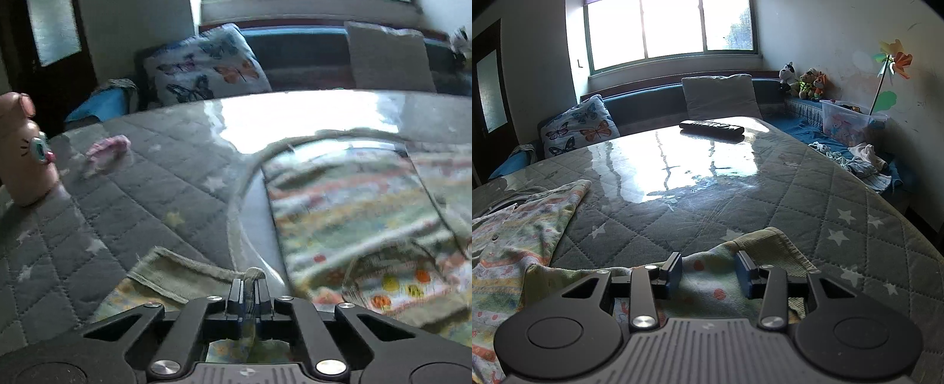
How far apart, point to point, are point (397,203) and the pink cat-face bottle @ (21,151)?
Approx. 17.1 inches
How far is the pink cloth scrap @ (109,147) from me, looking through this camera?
Approx. 15.0 inches
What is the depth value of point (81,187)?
Approx. 12.8 inches
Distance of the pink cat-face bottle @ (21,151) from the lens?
Approx. 11.3 inches
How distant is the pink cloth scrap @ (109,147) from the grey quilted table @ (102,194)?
Approx. 4.1 inches
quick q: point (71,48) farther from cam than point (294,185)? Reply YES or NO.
YES
